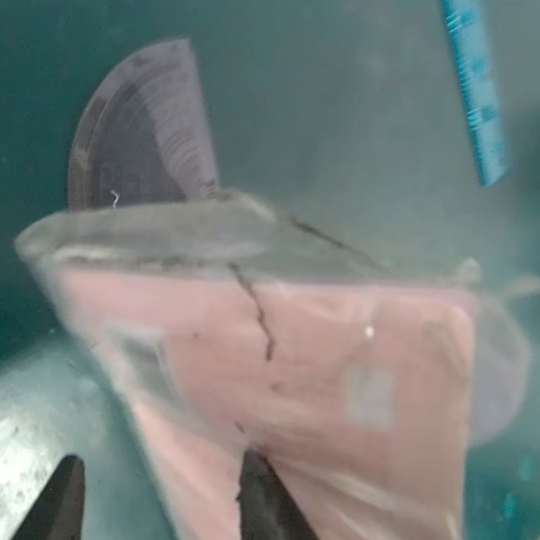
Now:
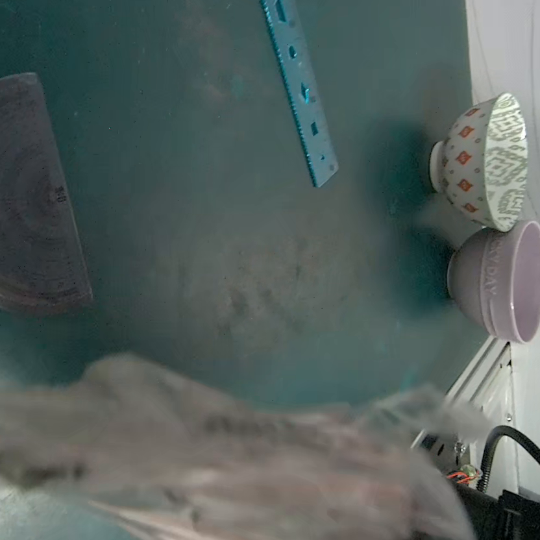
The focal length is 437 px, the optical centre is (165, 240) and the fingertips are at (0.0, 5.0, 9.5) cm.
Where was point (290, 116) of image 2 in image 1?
[459, 98]
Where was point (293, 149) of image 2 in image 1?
[461, 139]
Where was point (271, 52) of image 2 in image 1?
[441, 19]
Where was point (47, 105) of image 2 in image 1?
[199, 79]
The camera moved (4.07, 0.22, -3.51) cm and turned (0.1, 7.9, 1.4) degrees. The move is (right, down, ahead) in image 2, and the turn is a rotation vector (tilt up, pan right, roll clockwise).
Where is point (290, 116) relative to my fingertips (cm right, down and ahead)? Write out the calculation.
Same point in image 1: (459, 98)
Lens distortion: small
With the camera's turn undone = (459, 98) rotated by (-0.1, -7.9, -1.4) degrees = (375, 104)
Parallax in x = 375 - 290 = 85 px
Pixels from centre = 375 - 165 = 210 px
Depth = (focal length * move right - pixels from centre * move ahead) / parallax = (437 * 4.07 - 210 * (-3.51)) / 85 = (1778.59 - (-737.1)) / 85 = 2515.69 / 85 = 29.6 cm
Right of the camera: about 8.5 cm
Down from the camera: about -7.8 cm
Offset = (right, down, depth) - fingertips = (8.5, -7.8, 29.6) - (0.0, 5.0, 9.5) = (8.5, -12.8, 20.1) cm
Between the fingers? no
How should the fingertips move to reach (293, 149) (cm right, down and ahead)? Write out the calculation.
Same point in image 1: (461, 139)
Lens distortion: small
With the camera's turn undone = (461, 139) rotated by (-0.1, -7.9, -1.4) degrees = (378, 142)
Parallax in x = 378 - 293 = 85 px
Pixels from centre = 378 - 165 = 213 px
Depth = (focal length * move right - pixels from centre * move ahead) / parallax = (437 * 4.07 - 213 * (-3.51)) / 85 = (1778.59 - (-747.63)) / 85 = 2526.22 / 85 = 29.7 cm
Right of the camera: about 8.7 cm
Down from the camera: about -5.8 cm
Offset = (right, down, depth) - fingertips = (8.7, -5.8, 29.7) - (0.0, 5.0, 9.5) = (8.7, -10.8, 20.2) cm
Between the fingers? no
